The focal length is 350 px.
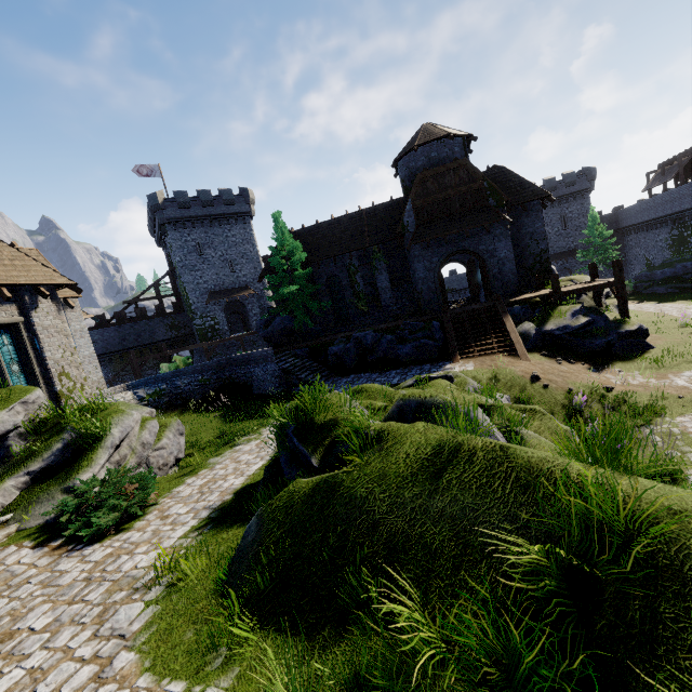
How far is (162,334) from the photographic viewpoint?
40.2 meters

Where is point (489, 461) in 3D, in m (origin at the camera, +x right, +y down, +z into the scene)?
(1.71, 1.37, 4.12)

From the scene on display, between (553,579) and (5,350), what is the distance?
18602 mm

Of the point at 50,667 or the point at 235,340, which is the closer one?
the point at 50,667

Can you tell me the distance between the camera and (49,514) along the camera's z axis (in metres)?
7.37

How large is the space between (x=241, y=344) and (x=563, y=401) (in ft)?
111

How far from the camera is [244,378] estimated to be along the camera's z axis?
20.7 m

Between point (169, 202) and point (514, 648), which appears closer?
point (514, 648)

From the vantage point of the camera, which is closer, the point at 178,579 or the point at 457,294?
the point at 178,579

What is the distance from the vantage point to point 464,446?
14.6ft

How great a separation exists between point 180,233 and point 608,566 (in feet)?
147

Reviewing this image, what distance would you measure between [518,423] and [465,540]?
545 cm

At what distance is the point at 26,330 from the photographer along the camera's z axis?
46.9 ft

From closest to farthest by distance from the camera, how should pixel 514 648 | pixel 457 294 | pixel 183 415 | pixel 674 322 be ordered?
1. pixel 514 648
2. pixel 183 415
3. pixel 674 322
4. pixel 457 294

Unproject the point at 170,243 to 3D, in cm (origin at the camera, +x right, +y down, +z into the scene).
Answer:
(-1998, -1162, 3934)

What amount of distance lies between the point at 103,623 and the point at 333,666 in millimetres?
3444

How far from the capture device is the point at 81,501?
7504 millimetres

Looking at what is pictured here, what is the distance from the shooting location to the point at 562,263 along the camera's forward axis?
170ft

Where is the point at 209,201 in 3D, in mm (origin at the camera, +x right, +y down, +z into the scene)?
(-15899, -16779, 40219)

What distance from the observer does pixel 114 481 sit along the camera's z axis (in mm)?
7988

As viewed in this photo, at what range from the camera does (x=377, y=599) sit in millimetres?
3529

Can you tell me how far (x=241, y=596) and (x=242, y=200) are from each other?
45.1 meters

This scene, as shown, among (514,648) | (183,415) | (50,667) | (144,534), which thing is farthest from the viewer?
(183,415)
